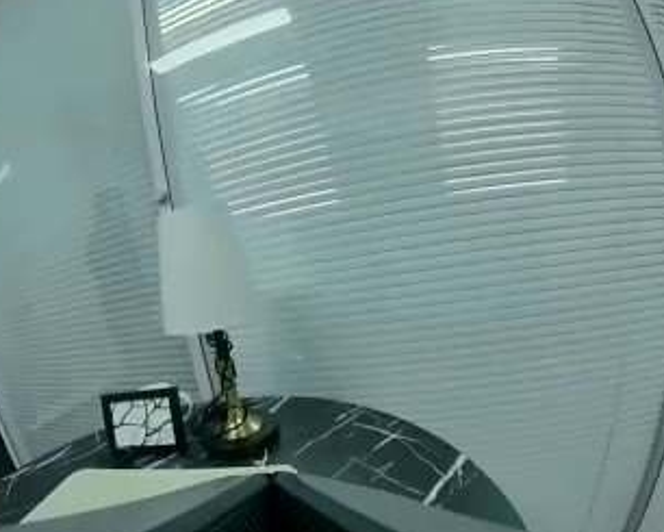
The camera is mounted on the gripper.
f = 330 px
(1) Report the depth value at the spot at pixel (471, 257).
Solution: 58.8 cm
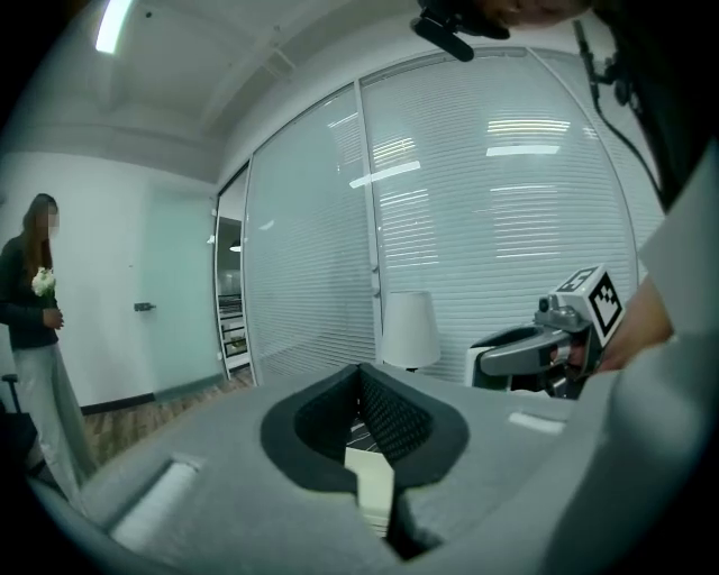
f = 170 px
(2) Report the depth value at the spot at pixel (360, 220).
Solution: 69.0 cm
